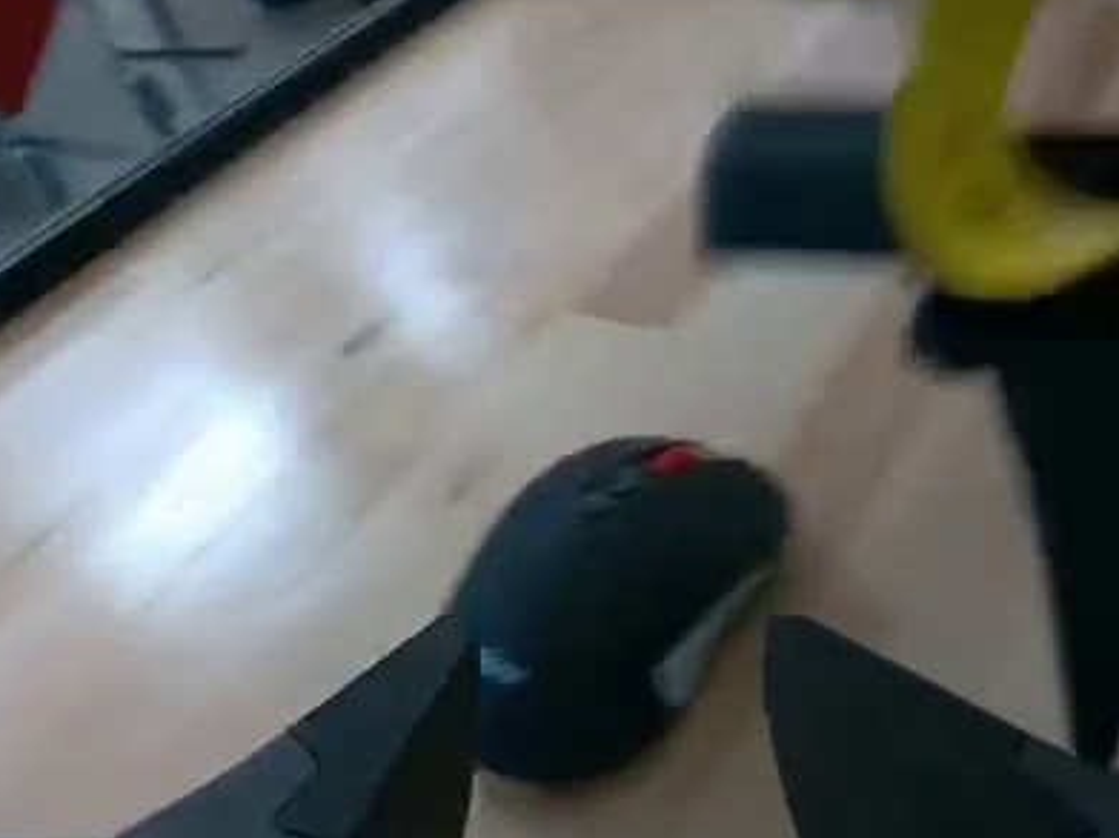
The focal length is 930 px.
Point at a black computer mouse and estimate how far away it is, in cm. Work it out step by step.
Pixel: (625, 562)
Opposite edges: (490, 771), (699, 446)
Apparent size = sqrt((699 - 490)^2 + (771 - 446)^2) = 386 px
Real size: about 9.4 cm
Depth = focal length * real size / apparent size = 930 * 9.4 / 386 = 22.6 cm
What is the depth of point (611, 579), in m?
0.20
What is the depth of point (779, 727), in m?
0.10
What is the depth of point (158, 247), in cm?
46.0
